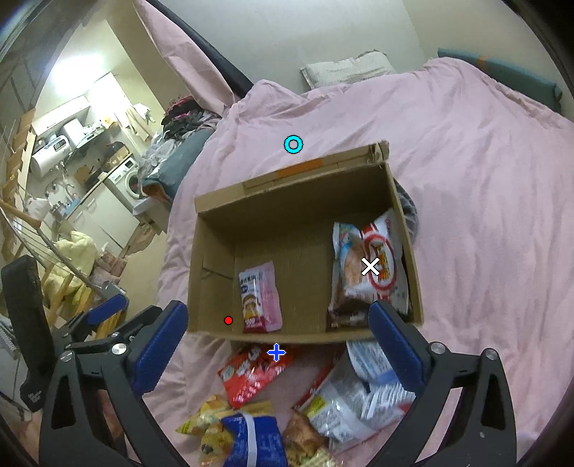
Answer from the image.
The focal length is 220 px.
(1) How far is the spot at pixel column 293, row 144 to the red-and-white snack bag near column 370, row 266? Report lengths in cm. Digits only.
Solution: 60.2
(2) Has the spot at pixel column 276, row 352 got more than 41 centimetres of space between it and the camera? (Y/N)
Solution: N.
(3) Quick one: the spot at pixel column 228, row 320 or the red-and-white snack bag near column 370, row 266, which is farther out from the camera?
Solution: spot at pixel column 228, row 320
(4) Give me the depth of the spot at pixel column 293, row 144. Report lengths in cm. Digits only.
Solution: 71.5
